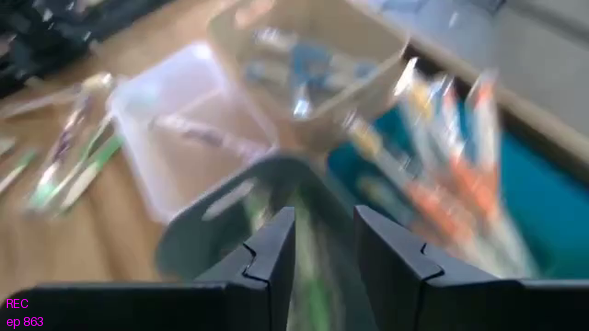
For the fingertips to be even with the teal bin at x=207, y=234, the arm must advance 12.5 centimetres.
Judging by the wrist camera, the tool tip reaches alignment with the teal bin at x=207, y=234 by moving down.
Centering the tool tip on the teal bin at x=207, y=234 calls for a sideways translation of 9.2 centimetres to the left.
